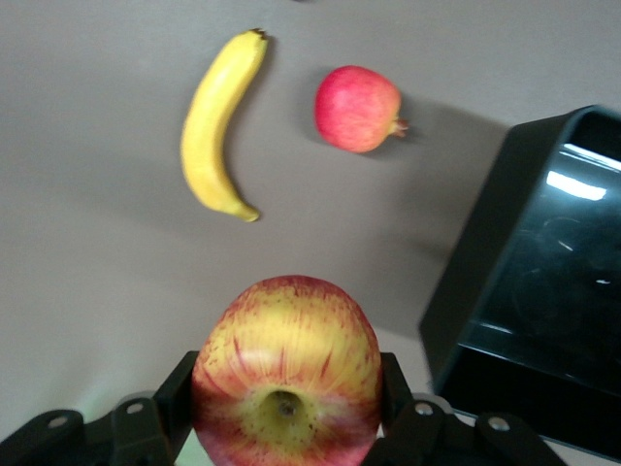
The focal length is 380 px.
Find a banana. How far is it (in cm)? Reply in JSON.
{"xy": [223, 86], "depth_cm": 35.7}
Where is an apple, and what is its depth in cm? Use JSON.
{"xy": [287, 371], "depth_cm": 11.6}
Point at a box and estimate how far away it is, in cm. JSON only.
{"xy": [520, 324], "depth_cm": 42.8}
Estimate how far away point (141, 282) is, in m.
0.482
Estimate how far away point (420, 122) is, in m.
0.378
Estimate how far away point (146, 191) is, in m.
0.442
